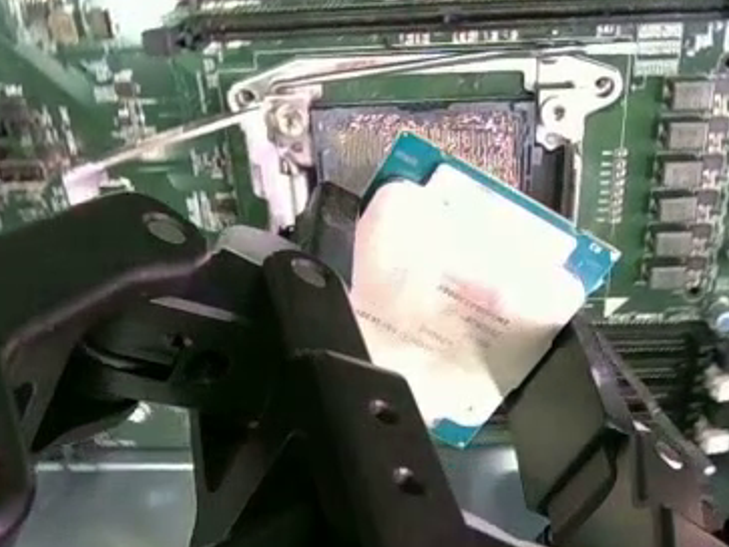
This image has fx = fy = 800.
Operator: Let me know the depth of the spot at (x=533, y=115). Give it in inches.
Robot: 8.3 inches
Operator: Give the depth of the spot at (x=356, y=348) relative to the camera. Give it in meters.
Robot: 0.104 meters
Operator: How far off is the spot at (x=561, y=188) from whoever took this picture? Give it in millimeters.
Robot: 224 millimeters
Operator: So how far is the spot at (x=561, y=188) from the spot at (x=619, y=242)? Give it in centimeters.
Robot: 2.5 centimeters
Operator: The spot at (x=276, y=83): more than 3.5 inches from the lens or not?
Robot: yes
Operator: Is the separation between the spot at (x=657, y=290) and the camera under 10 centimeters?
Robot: no
